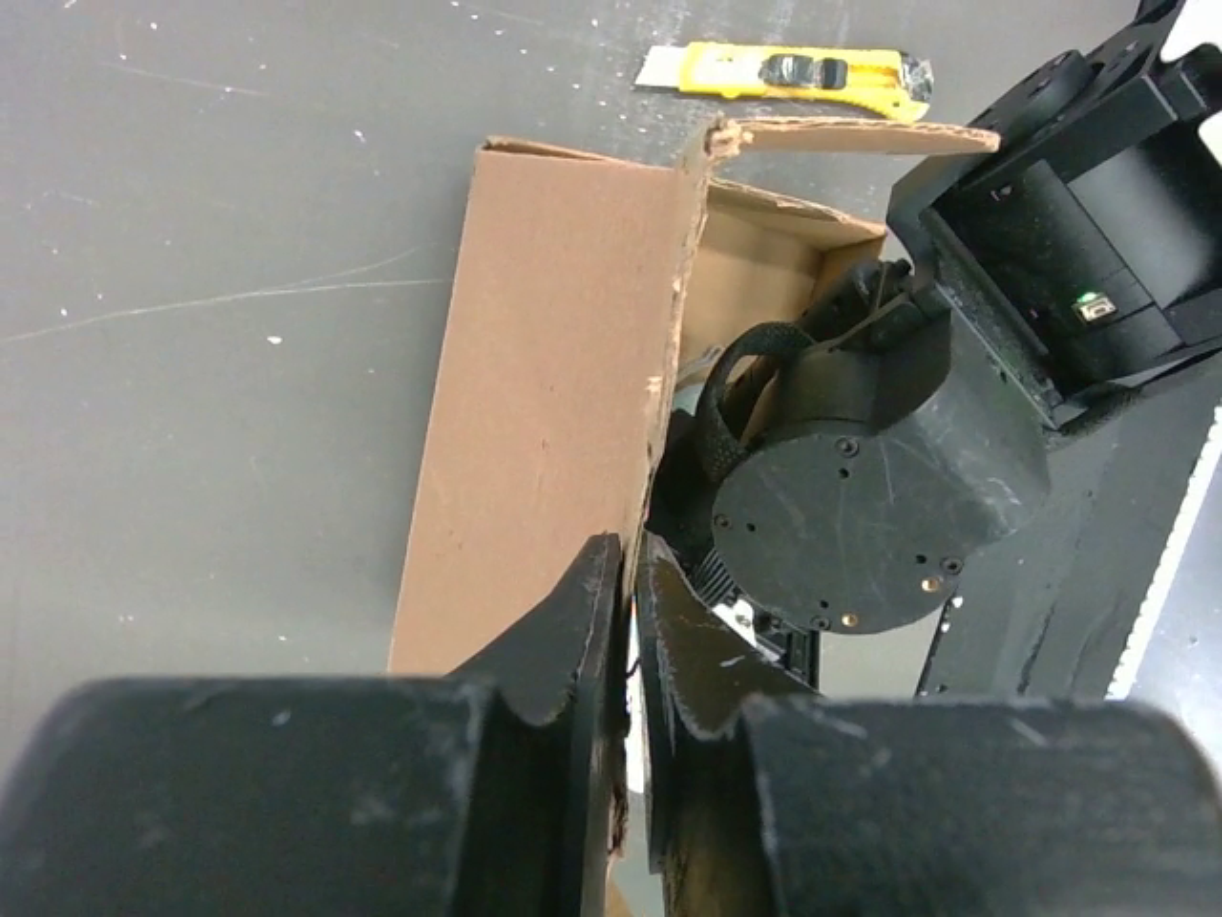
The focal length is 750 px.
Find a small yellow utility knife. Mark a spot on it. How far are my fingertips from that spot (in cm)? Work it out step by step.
Where the fingertips would meet: at (625, 556), depth ≈ 14.9 cm
Small yellow utility knife: at (888, 85), depth ≈ 37.8 cm
Forward = object depth - fingertip depth = 37.8 - 14.9 = 22.9 cm
Right of the fingertips ≈ 13.6 cm
Down from the fingertips ≈ -21.1 cm
Distance = √(forward² + right² + down²) = √(22.9² + 13.6² + (-21.1)²) = 34.0 cm
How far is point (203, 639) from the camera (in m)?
0.43
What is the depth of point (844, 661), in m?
0.45
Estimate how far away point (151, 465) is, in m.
0.40
